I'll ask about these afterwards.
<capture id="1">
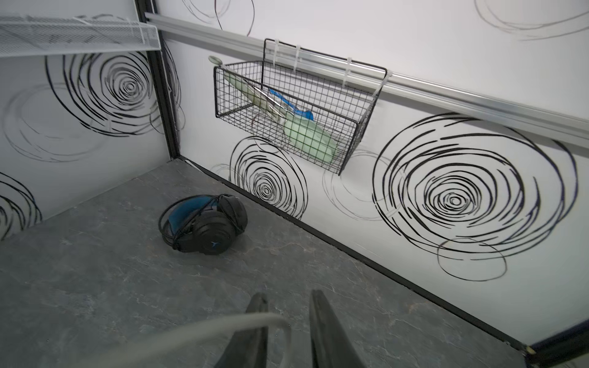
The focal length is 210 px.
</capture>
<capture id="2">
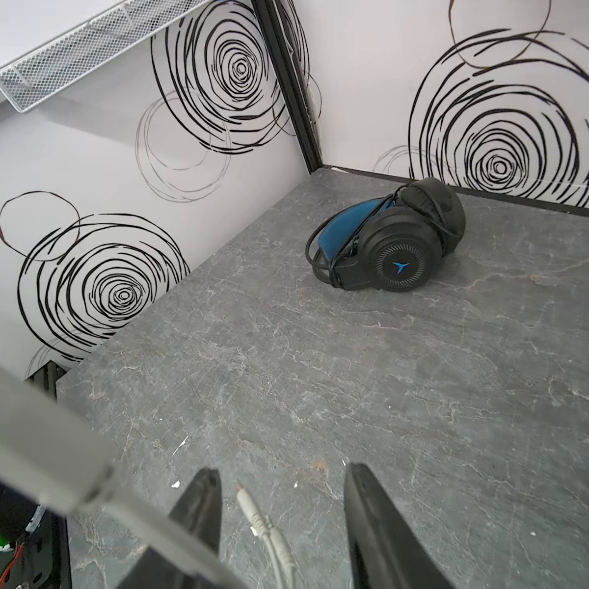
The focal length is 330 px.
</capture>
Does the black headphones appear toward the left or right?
right
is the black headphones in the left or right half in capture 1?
left
